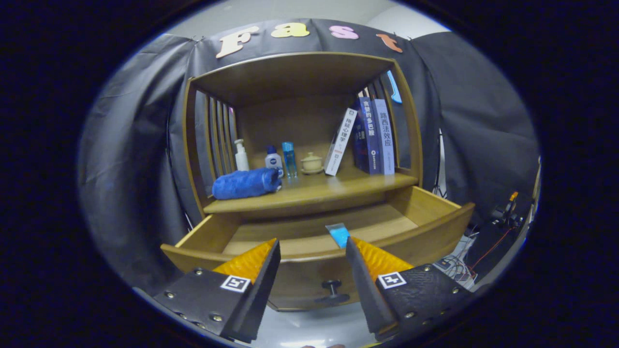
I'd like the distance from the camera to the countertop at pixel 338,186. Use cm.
37.3 centimeters

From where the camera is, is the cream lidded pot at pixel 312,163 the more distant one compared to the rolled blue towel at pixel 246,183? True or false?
true

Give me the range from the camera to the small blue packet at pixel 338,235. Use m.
0.343 meters

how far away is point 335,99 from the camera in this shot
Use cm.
59.5 centimeters

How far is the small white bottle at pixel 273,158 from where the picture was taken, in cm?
56.2 centimeters

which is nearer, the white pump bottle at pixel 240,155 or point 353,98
the white pump bottle at pixel 240,155

